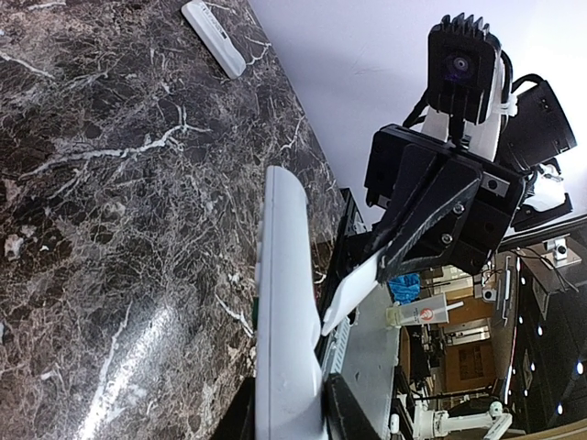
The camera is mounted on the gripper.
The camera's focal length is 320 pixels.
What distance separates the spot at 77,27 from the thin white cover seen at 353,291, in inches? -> About 12.0 inches apart.
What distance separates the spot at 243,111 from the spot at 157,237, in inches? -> About 9.8 inches apart.
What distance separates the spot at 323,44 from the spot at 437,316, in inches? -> About 30.2 inches apart.
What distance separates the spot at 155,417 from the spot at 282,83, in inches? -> About 23.1 inches apart.
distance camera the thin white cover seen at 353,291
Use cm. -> Around 13.1 centimetres.
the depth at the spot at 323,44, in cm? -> The camera is 62.6 centimetres from the spot at 323,44.
